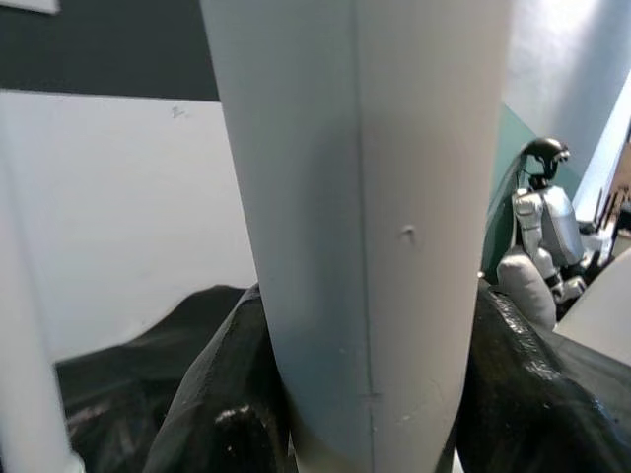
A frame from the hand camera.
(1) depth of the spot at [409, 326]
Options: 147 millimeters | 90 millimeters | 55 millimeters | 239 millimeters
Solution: 55 millimeters
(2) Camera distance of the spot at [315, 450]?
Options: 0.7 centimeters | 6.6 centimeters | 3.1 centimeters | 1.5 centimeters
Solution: 6.6 centimeters
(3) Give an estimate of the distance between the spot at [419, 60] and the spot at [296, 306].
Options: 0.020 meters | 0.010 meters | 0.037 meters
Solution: 0.037 meters
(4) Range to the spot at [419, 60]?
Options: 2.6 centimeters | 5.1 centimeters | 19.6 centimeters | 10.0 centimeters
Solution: 5.1 centimeters
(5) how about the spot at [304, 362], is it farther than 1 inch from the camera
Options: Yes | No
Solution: Yes
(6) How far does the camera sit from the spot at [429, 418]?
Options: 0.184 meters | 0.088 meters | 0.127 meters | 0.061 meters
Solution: 0.061 meters
